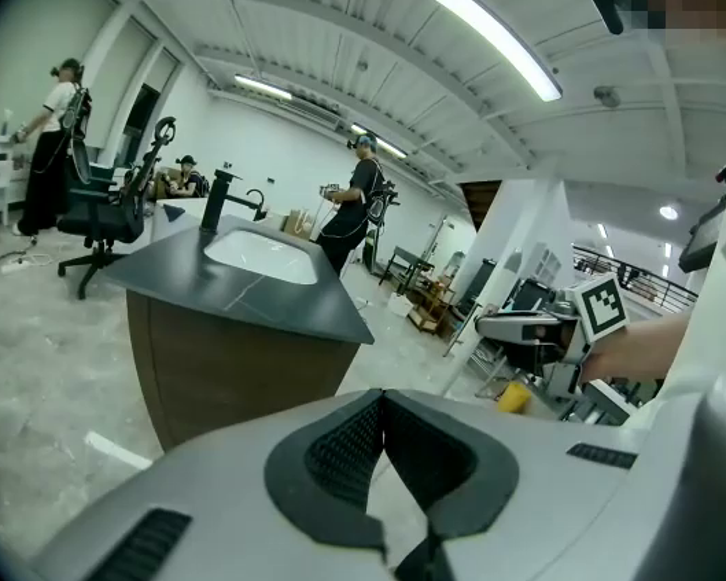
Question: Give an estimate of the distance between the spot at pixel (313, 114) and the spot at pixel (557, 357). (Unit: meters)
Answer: 5.027 m

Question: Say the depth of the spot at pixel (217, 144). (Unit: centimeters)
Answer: 351.0 cm

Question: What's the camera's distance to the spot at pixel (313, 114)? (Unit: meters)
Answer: 3.425 m

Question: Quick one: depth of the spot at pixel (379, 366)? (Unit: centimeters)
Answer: 160.6 cm

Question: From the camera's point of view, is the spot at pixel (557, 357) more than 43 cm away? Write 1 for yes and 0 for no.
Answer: 0

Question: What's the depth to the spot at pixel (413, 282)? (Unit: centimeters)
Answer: 339.9 cm

